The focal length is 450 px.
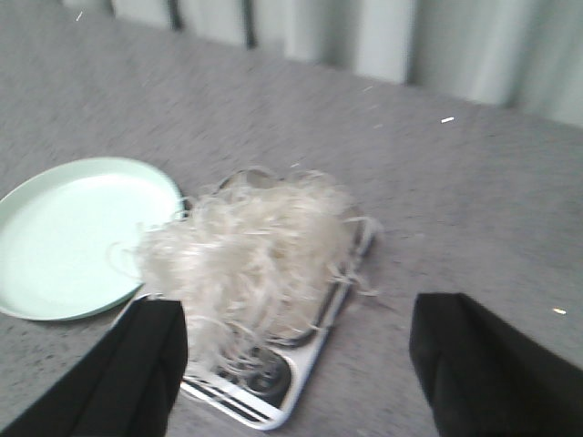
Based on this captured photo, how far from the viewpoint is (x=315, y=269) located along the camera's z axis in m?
0.342

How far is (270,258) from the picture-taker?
309 mm

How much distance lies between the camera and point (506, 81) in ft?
1.788

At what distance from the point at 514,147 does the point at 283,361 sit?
0.359 meters

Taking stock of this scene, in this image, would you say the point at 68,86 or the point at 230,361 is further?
the point at 68,86

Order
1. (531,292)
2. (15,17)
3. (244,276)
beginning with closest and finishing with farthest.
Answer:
(244,276), (531,292), (15,17)

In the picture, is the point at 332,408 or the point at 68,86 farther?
the point at 68,86

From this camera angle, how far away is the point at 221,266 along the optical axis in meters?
0.300

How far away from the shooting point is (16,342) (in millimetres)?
361

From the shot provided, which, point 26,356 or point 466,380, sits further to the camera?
point 26,356

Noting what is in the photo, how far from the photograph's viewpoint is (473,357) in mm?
98

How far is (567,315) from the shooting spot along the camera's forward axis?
37.3 cm

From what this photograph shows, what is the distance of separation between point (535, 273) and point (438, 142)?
0.180 m

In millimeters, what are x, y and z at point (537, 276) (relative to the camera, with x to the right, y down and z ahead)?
(218, 60, 397)

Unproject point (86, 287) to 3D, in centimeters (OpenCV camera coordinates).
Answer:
(-17.3, 6.8, 38.6)

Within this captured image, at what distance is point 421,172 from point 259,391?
11.19 inches

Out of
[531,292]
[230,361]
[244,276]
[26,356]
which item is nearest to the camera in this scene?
[244,276]

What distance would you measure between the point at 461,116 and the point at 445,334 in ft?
1.604

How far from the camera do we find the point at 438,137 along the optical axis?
0.517 meters

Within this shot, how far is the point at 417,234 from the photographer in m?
0.428

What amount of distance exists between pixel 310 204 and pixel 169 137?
24.9 cm

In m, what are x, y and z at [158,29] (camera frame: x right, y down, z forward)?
(-0.194, -0.265, 0.671)

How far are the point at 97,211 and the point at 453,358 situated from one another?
411mm
